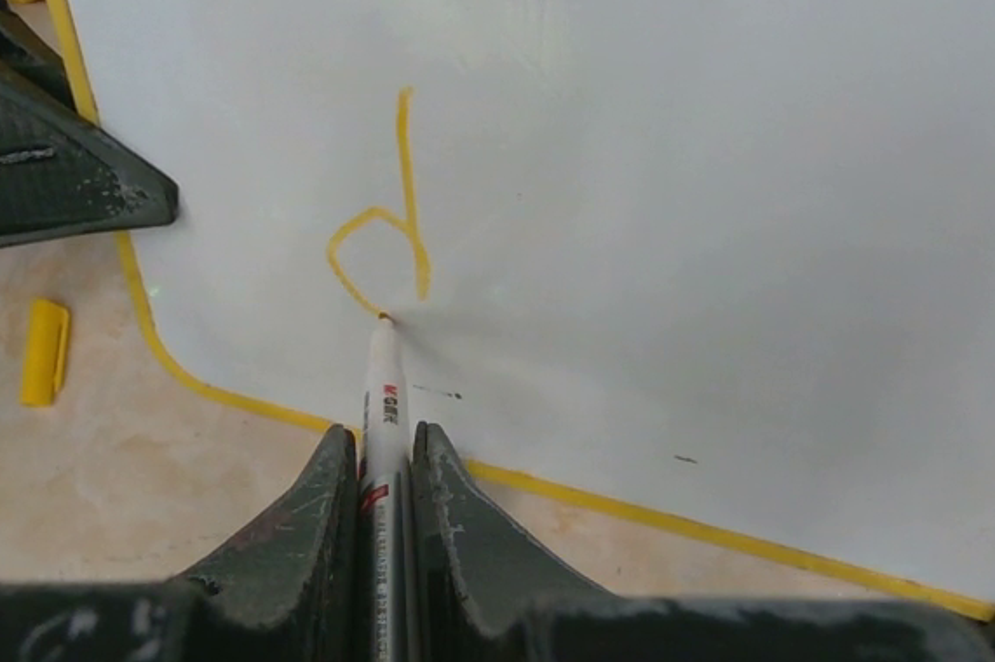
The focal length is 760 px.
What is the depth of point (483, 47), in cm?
15.5
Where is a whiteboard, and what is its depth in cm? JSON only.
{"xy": [769, 305], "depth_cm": 16.4}
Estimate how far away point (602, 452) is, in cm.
20.8
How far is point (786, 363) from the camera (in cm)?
17.0
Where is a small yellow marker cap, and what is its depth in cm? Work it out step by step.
Location: (46, 352)
Opposite edges: (38, 407), (53, 302)
Span in the image = √((53 − 38)² + (407 − 302)²) = 106 px
Physical span ≈ 4.1 cm
Distance = focal length × physical span / span in the image = 760 × 4.1 / 106 = 29.4 cm
